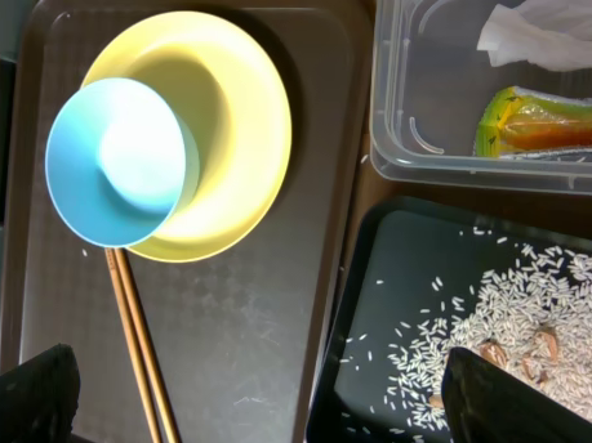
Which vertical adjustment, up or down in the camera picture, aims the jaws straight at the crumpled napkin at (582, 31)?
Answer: The gripper should go up.
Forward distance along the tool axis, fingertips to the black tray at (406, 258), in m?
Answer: 0.179m along the approach axis.
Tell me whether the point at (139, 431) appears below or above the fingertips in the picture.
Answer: In the picture, the point at (139, 431) is below the fingertips.
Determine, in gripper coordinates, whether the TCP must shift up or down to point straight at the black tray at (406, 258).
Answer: The gripper should go down.
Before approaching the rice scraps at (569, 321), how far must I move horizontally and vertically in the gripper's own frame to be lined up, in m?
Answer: It's 0.192m to the right and 0.086m down.
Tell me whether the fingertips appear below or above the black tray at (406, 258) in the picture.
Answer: The fingertips appear below the black tray at (406, 258) in the picture.
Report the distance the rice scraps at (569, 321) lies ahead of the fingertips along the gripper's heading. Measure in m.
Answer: The rice scraps at (569, 321) are 0.138m ahead.
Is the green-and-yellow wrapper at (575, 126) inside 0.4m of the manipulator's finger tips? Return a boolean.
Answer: true
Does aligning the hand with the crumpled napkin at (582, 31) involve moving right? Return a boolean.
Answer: true
